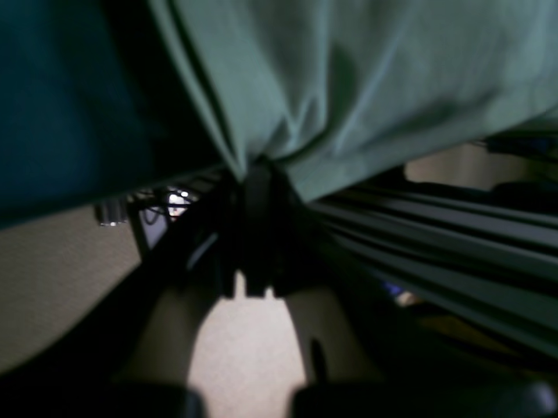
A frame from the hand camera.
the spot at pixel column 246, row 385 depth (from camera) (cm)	122.0
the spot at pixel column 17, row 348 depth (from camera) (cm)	67.9
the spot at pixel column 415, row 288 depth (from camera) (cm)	24.9
